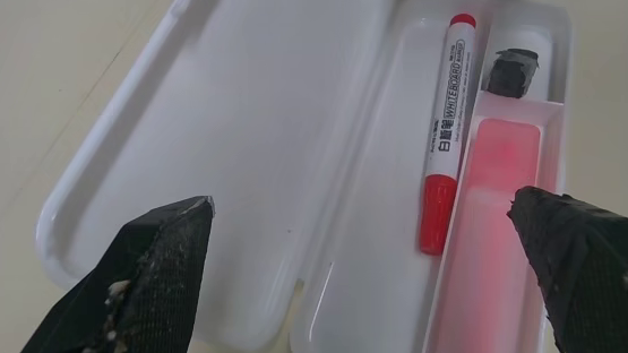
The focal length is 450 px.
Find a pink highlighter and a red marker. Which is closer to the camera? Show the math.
Pink highlighter: pixel (484, 277), depth ≈ 16.7 cm
Red marker: pixel (449, 106), depth ≈ 20.1 cm
Comparison: 16.7 < 20.1
Closer: pink highlighter
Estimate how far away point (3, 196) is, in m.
0.234
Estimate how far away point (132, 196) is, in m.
0.133
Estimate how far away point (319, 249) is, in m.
0.184
